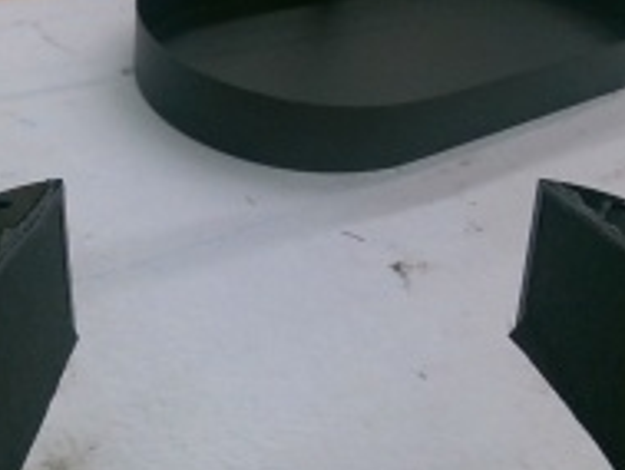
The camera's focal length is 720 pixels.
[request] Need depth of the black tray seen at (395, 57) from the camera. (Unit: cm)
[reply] About 36.4 cm.
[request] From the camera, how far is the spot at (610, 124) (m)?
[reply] 0.345 m.
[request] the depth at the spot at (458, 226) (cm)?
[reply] I'd say 26.8 cm.
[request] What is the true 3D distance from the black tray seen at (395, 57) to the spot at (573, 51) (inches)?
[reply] About 4.2 in, straight-line.
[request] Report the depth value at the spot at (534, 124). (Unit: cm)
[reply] Looks like 33.2 cm.
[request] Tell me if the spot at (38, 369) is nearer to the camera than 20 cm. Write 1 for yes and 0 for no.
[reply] 1
